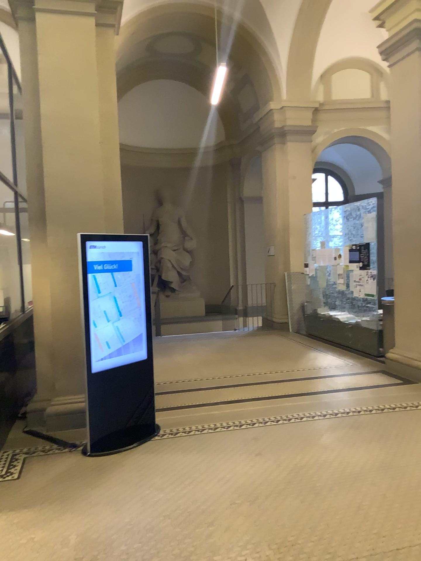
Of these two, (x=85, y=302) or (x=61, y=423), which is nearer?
(x=85, y=302)

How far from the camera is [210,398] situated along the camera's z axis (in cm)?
499

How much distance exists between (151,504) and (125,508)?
0.55ft

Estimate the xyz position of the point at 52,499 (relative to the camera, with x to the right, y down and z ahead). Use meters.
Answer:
(-1.04, 1.49, 3.08)

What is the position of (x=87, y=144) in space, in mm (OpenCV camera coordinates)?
(-1181, -1258, 4496)

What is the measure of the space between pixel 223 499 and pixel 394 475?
1.22 metres

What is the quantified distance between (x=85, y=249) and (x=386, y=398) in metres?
3.34

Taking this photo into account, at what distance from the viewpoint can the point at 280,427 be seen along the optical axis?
4234 millimetres

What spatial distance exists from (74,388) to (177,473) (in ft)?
5.24

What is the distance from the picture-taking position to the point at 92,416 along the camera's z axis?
3.70m

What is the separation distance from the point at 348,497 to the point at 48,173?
3683mm

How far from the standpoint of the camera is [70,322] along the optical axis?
14.5ft

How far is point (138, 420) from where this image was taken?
163 inches

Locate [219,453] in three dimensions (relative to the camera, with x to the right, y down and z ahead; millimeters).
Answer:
(77, 1430, 3699)

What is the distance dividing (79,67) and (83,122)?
1.69 feet

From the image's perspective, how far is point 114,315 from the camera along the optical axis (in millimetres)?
4090

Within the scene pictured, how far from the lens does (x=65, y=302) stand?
4402mm

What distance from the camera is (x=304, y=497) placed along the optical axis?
2.98 m

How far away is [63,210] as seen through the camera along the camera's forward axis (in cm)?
442
